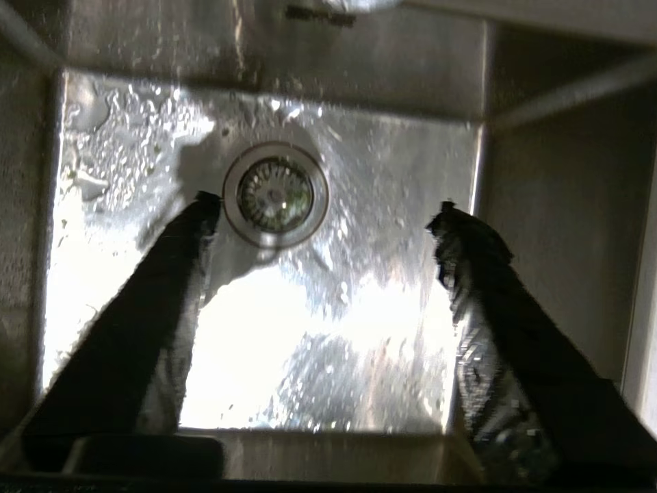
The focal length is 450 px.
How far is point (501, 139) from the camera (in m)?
0.48
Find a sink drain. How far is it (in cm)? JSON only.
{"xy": [275, 194], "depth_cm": 50.4}
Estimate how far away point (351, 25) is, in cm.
32.3
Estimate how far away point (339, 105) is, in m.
0.49
